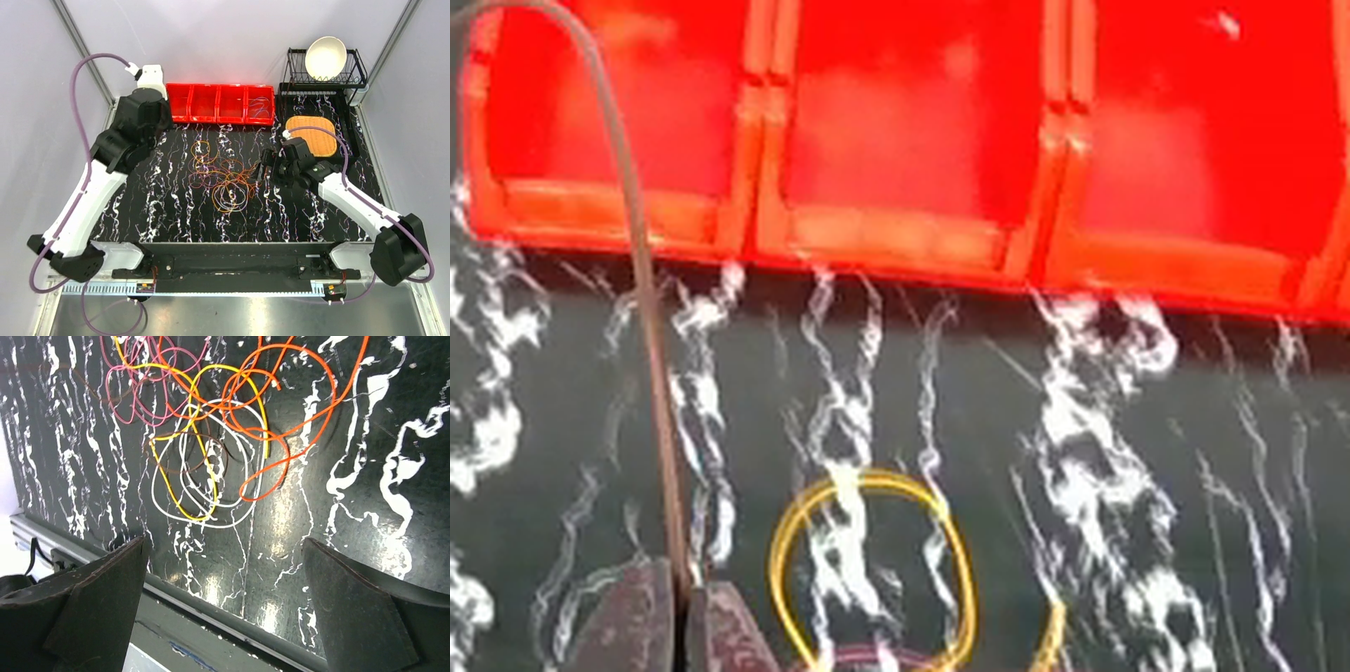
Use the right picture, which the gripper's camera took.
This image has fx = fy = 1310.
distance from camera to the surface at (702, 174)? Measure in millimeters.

around 592 mm

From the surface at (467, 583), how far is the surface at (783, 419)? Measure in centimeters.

around 14.9 cm

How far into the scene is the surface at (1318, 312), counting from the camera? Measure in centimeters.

around 58.0 cm

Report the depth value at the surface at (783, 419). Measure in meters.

around 0.559 m

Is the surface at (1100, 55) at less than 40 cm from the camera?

no

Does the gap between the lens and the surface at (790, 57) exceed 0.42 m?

yes

